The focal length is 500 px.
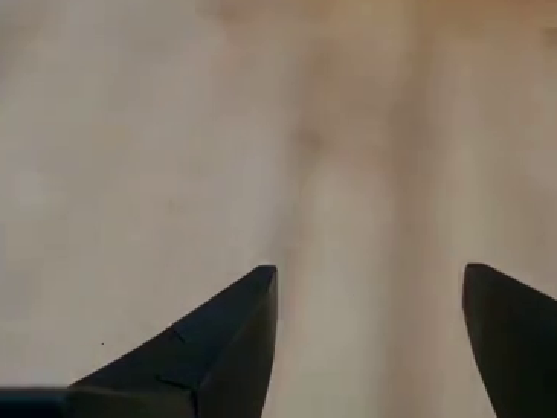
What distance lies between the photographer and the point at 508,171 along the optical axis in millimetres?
234

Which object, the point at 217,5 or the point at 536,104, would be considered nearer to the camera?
the point at 536,104

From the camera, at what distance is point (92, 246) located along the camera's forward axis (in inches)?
8.02

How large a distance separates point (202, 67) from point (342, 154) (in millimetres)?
87

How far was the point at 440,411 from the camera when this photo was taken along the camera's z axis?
17.5 centimetres

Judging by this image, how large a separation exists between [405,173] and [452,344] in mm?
82

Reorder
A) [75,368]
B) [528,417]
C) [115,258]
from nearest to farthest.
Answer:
[528,417] < [75,368] < [115,258]

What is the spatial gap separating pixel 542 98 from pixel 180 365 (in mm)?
265

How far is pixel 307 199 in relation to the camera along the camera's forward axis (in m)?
0.220

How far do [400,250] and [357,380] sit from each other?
0.058 m

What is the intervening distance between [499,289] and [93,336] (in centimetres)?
14.9

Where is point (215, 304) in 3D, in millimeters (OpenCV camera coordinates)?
(-11, 16, 87)

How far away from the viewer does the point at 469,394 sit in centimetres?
17.8

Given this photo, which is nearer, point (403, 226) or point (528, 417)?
point (528, 417)

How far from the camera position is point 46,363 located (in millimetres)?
180

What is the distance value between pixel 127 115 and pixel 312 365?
14.3 cm

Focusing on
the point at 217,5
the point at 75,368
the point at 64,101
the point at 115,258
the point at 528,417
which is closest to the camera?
the point at 528,417

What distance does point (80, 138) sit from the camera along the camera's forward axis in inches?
9.10

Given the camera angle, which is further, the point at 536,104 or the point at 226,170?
the point at 536,104

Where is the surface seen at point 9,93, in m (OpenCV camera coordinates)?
(-0.124, -0.054, 0.242)

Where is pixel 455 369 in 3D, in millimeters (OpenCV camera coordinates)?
(68, 62, 183)

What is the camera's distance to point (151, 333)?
187 mm

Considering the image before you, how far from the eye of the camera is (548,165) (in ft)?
0.776
